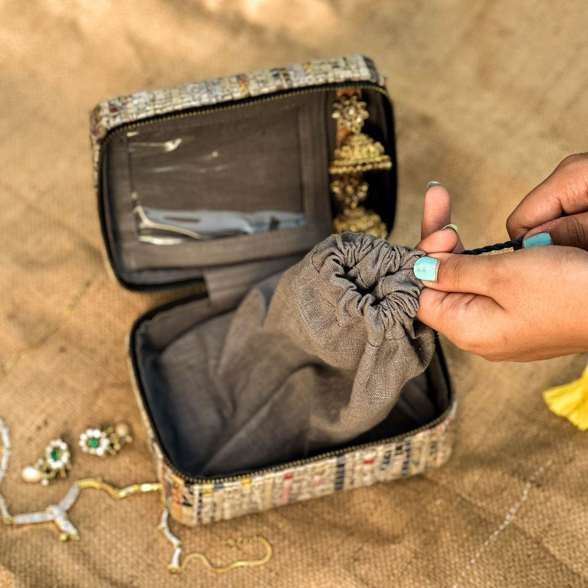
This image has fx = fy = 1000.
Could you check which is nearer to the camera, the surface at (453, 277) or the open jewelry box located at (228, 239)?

The surface at (453, 277) is nearer the lens.

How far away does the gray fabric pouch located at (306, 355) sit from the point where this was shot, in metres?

Around 0.56m.

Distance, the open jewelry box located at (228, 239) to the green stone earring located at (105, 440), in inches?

6in or so.

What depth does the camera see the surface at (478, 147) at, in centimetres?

The camera is 70cm from the surface at (478, 147).

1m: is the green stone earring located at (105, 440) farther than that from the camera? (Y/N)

N

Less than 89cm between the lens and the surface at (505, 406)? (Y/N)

Y

